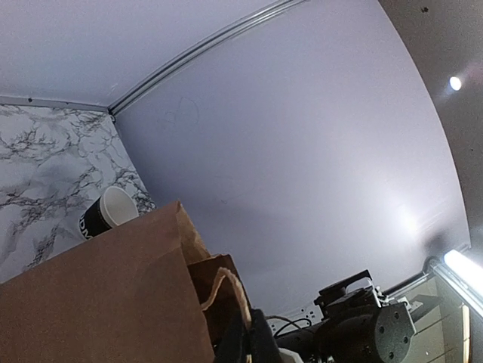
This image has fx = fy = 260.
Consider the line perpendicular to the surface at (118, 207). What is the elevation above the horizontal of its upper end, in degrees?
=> 87 deg
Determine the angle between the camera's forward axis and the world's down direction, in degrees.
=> 79 deg
